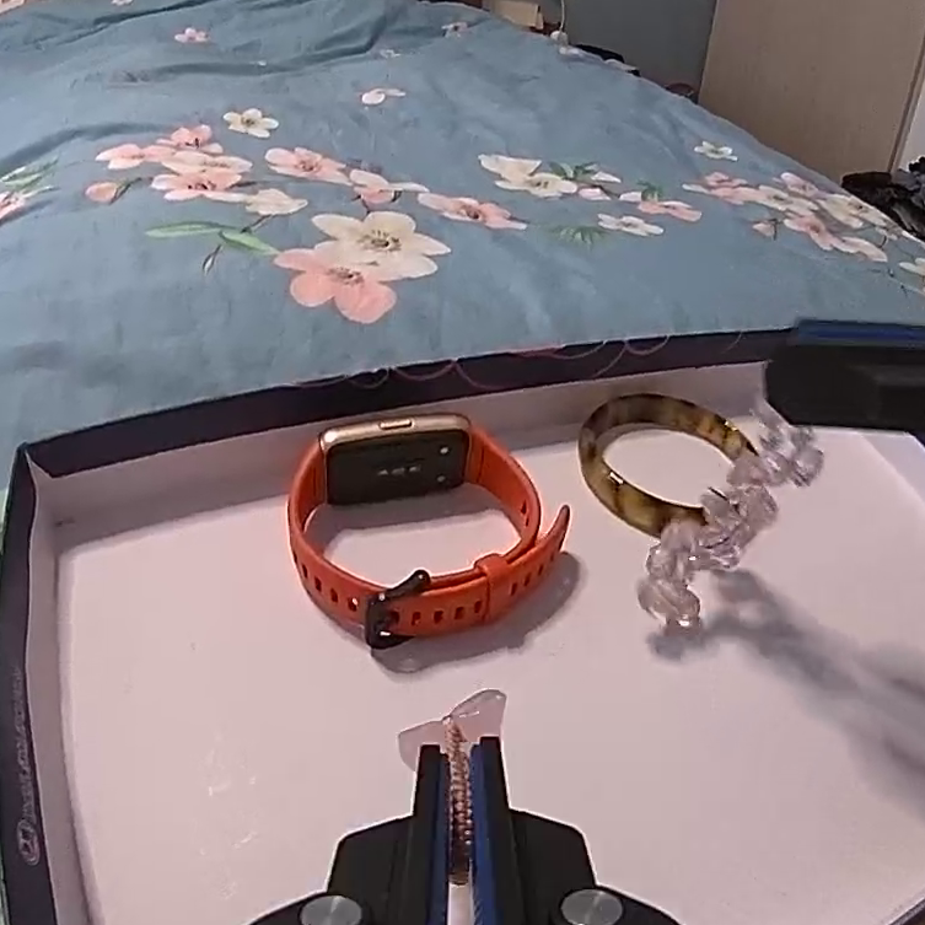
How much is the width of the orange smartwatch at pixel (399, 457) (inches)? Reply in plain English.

The span of the orange smartwatch at pixel (399, 457) from edge to edge is 2.7 inches.

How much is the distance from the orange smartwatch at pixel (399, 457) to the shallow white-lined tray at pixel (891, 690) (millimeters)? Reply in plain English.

The actual distance between the orange smartwatch at pixel (399, 457) and the shallow white-lined tray at pixel (891, 690) is close to 153 millimeters.

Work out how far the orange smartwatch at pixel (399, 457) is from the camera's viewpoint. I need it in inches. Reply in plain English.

The range from the camera to the orange smartwatch at pixel (399, 457) is 8.1 inches.

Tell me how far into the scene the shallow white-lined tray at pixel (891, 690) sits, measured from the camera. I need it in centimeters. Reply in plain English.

The depth of the shallow white-lined tray at pixel (891, 690) is 18.6 centimeters.

